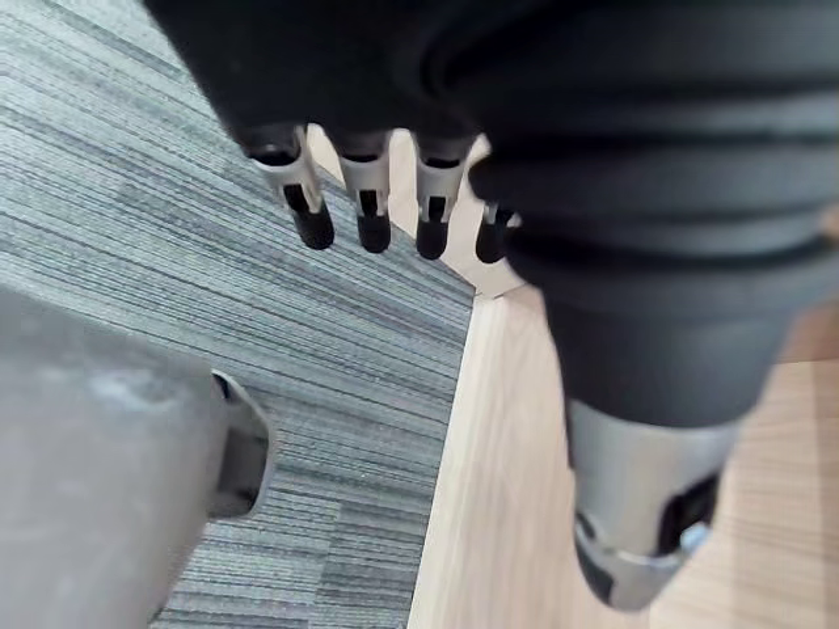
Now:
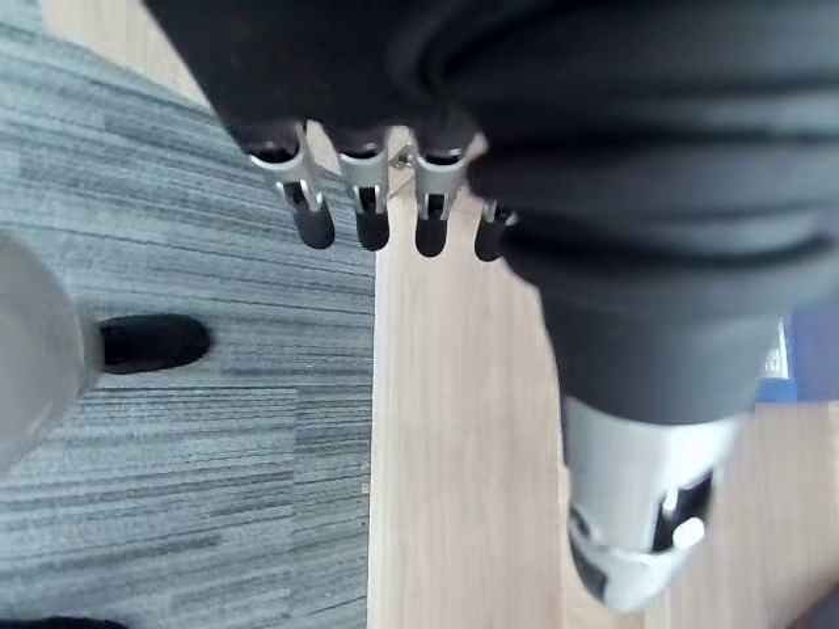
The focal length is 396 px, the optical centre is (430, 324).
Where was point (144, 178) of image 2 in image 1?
[247, 231]
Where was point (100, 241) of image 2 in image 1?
[178, 285]
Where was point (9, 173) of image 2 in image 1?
[106, 195]
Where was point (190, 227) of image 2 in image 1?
[278, 288]
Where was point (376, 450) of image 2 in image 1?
[419, 612]
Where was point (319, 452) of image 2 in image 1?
[346, 600]
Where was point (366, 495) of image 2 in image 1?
out of view
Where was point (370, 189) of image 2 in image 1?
on the gripper
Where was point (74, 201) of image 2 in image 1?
[164, 237]
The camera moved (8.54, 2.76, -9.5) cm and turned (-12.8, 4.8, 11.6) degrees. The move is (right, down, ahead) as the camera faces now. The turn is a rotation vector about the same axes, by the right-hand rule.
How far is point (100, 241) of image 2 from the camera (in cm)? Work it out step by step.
Same point in image 1: (178, 285)
Lens distortion: small
Without the rotation = (178, 285) rotated by (12.8, -4.8, -11.6) degrees = (106, 249)
Disparity in y = 249 - 241 = 8 px, too small to triangulate
Estimated depth ≈ 47.0 cm
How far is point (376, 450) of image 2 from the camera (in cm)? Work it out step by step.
Same point in image 1: (419, 612)
Lens distortion: small
Without the rotation = (419, 612) rotated by (12.8, -4.8, -11.6) degrees = (432, 494)
Disparity in x = 432 - 376 = 56 px
Pixels from centre = 432 - 430 = 2 px
Depth = (focal length * move right - pixels from centre * move ahead) / disparity = (396 * 8.54 - 2 * (-9.5)) / 56 = (3381.84 - (-19)) / 56 = 3400.84 / 56 = 60.7 cm
